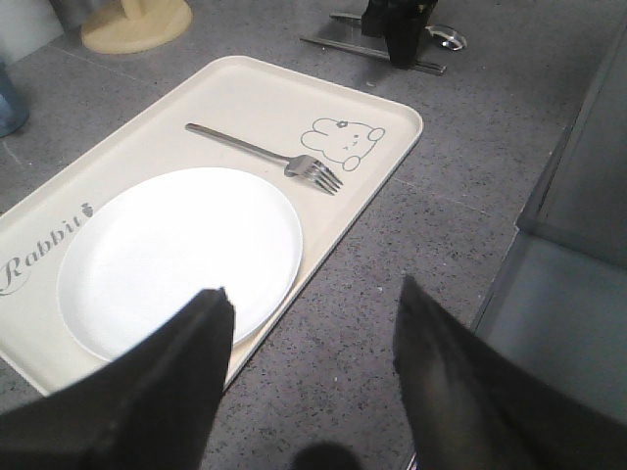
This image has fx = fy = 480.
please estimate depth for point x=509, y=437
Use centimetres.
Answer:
Roughly 6.9 centimetres.
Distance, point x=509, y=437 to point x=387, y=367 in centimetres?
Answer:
Roughly 25.5 centimetres.
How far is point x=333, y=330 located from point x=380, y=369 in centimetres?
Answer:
Roughly 4.2 centimetres.
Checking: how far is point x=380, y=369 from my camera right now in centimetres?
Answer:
Roughly 31.4 centimetres.
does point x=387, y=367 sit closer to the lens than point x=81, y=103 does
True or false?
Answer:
True.
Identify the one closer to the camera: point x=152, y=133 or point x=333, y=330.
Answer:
Point x=333, y=330.
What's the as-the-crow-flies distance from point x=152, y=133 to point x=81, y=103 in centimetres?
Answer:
Roughly 11.9 centimetres.
